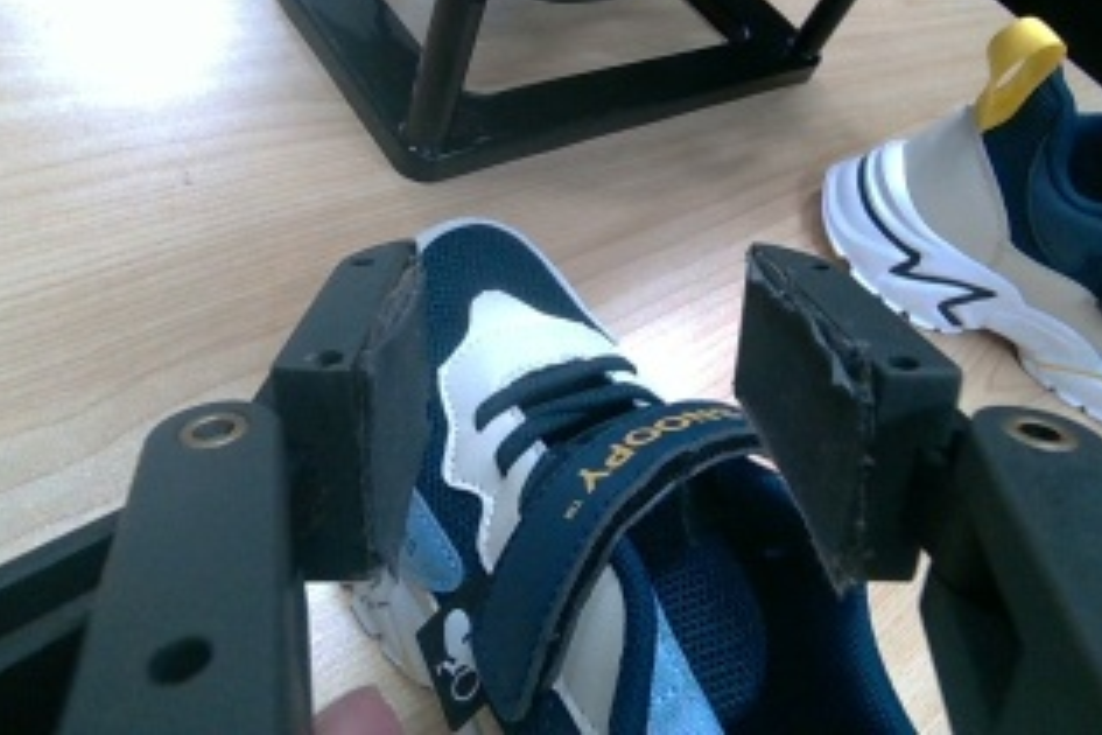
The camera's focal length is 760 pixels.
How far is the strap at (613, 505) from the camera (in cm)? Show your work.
Physical size ≈ 6.6 cm
Endpoints: (477, 661), (703, 403)
Size in pixels = √((703 − 477)² + (661 − 403)²) = 343 px
Distance from the camera = focal length × physical size / size in pixels = 760 × 6.6 / 343 = 14.6 cm
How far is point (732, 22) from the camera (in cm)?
41.9
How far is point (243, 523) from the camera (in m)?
0.062
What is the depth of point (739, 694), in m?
0.157
